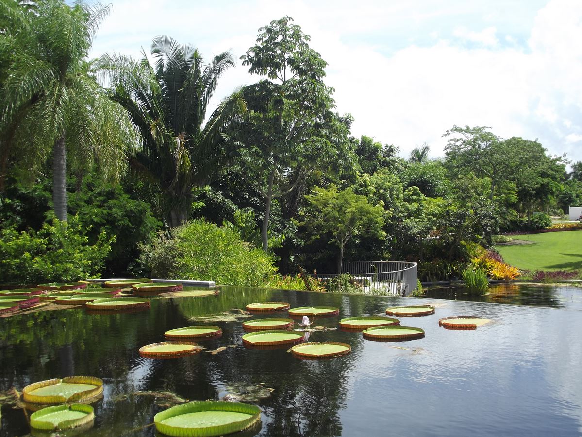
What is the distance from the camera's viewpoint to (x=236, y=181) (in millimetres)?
21609

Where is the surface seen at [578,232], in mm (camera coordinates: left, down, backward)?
(-23719, 1162, -40375)

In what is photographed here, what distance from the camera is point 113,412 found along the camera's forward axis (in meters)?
3.06

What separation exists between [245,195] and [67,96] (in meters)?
10.5

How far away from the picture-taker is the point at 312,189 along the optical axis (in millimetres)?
22797

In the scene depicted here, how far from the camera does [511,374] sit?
365 centimetres

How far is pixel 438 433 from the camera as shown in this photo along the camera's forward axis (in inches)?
105

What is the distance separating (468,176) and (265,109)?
12834 mm

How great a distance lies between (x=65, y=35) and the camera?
38.7 ft

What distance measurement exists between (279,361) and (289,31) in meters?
16.6

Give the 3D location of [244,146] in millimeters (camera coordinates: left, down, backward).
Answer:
(1715, -2689, -18188)

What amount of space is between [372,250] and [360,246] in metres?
0.75

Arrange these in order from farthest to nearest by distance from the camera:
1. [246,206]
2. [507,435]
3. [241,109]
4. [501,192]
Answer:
1. [501,192]
2. [246,206]
3. [241,109]
4. [507,435]

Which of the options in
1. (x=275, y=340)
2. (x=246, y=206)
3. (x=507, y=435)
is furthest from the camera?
(x=246, y=206)

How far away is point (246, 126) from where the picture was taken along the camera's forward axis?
1855 centimetres

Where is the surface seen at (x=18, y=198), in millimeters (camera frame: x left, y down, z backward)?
(7916, -579, -14219)

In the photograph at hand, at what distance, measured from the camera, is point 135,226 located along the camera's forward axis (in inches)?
599

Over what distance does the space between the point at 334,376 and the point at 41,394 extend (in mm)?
2059

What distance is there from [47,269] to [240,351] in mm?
7637

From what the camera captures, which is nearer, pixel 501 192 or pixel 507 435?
pixel 507 435

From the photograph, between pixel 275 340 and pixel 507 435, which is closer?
pixel 507 435

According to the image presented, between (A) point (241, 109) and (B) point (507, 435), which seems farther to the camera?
(A) point (241, 109)

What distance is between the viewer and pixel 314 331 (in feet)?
17.2
